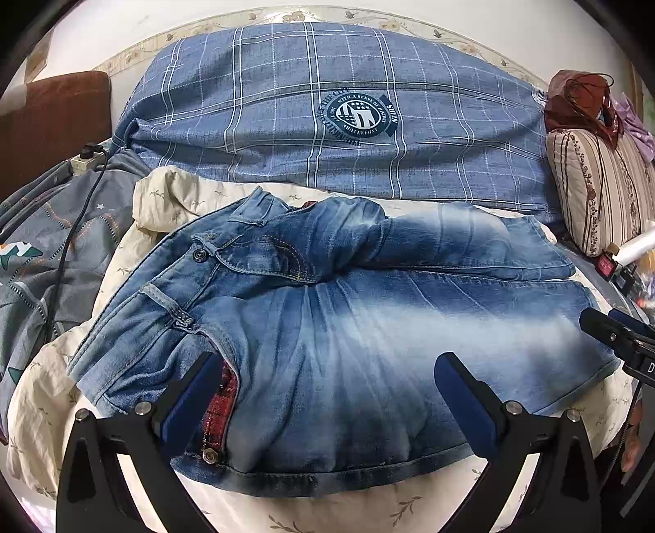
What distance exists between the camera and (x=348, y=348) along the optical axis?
18.4cm

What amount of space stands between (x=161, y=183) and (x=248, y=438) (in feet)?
1.128

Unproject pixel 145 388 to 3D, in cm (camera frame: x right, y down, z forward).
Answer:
(-11.2, 6.6, 11.6)

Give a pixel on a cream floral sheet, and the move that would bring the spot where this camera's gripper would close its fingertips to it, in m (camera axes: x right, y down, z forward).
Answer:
(164, 197), offset (-0.231, -0.155, 0.160)

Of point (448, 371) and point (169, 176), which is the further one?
point (169, 176)

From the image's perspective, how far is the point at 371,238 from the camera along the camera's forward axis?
0.224m

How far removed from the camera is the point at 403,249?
236mm

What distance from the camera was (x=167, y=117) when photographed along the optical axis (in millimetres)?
363

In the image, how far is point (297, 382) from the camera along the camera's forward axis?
0.521ft

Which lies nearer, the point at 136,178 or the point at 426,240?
the point at 426,240

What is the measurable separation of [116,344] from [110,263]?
18.5 cm

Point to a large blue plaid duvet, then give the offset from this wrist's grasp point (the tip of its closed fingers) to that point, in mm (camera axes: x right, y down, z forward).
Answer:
(328, 115), offset (3, -345, 267)

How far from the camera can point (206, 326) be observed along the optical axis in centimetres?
16.7

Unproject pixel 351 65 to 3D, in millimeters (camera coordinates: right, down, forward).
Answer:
(50, -439, 371)

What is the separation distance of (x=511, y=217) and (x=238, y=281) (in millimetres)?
484

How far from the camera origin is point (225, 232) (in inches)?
10.19

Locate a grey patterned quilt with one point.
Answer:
(41,254)

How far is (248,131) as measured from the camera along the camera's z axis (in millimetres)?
369

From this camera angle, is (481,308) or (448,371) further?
(481,308)

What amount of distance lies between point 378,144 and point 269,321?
1.250ft
